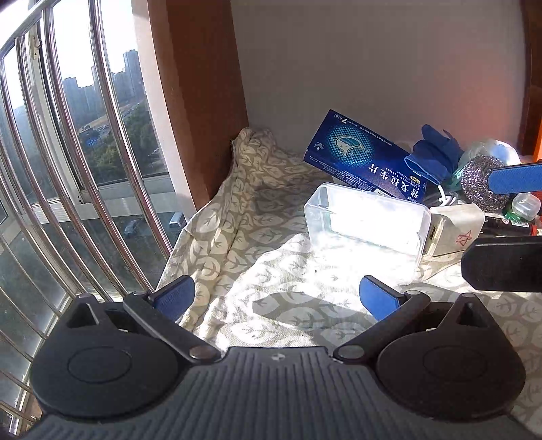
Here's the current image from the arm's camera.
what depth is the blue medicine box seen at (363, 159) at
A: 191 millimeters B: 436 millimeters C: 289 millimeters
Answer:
A: 191 millimeters
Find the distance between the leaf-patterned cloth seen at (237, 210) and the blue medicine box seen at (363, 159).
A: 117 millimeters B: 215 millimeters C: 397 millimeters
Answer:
A: 117 millimeters
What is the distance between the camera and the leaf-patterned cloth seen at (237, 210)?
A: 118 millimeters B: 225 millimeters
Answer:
B: 225 millimeters
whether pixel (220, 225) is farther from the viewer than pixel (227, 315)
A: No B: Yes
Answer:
B: Yes
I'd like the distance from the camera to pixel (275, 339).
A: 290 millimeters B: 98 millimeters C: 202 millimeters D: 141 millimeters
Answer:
D: 141 millimeters
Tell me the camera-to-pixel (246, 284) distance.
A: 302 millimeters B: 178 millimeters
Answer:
B: 178 millimeters
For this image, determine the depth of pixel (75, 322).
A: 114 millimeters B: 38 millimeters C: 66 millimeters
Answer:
C: 66 millimeters
